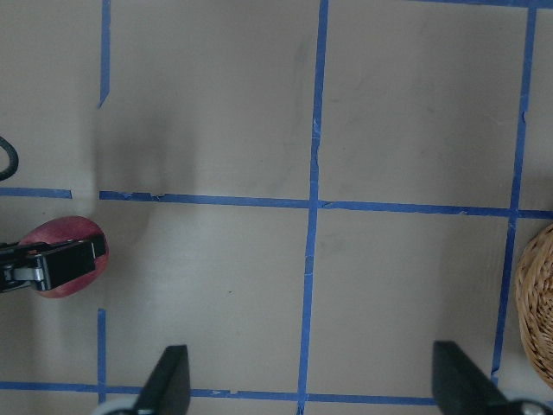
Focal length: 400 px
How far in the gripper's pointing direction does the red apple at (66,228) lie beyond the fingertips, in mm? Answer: 252 mm
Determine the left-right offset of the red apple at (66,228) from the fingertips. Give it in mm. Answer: 230 mm to the left
